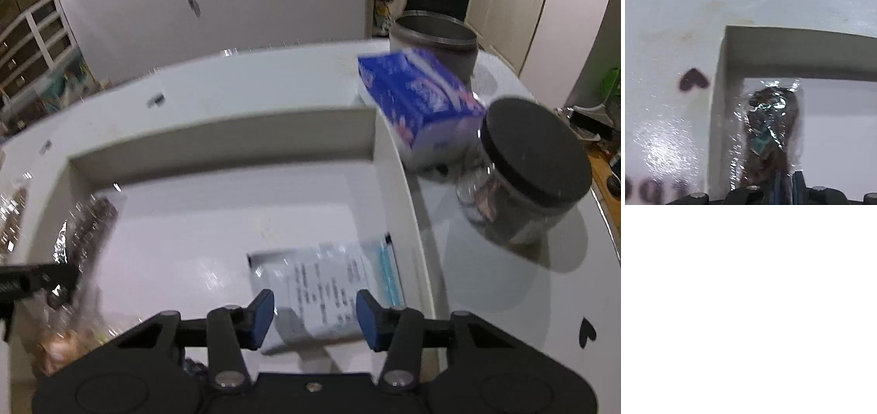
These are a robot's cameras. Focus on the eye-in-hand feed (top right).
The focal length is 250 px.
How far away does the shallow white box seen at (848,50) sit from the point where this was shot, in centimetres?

21.9 cm

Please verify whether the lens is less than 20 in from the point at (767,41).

Yes

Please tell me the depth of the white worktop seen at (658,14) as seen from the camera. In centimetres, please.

27.8 cm

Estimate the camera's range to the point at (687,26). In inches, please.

10.6 in

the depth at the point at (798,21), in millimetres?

284 mm

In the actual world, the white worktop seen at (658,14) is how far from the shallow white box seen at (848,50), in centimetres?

21.8 cm

